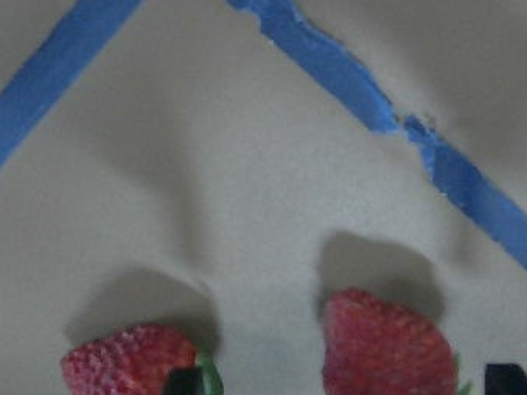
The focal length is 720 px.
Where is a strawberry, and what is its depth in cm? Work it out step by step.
Position in the image: (390, 372)
Opposite edges: (324, 367), (456, 370)
Size in the image = √((456 − 324)² + (370 − 367)²) = 132 px
True size ≈ 3.0 cm
Distance from the camera = focal length × true size ÷ size in the image = 720 × 3.0 ÷ 132 = 16.4 cm
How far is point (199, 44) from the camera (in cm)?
15.0
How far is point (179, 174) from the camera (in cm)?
16.3
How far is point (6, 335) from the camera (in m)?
0.181
